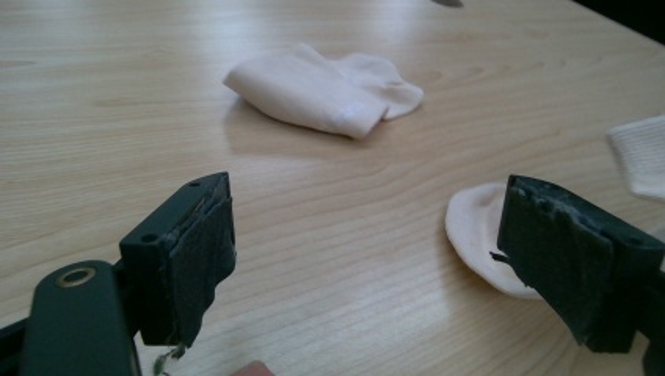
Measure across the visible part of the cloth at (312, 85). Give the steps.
True size ≈ 12.6 cm
Endpoints: (233, 68), (414, 108)
Size in pixels = sqrt((414 - 233)^2 + (108 - 68)^2) = 185 px
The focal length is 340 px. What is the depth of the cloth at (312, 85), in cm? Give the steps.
Depth = focal length * true size / size in pixels = 340 * 12.6 / 185 = 23.2 cm
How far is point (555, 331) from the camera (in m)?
0.147
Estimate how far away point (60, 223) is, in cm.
14.6
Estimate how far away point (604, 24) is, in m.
0.472
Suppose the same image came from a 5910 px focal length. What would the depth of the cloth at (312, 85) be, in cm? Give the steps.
Depth = focal length * true size / size in pixels = 5910 * 12.6 / 185 = 402.5 cm
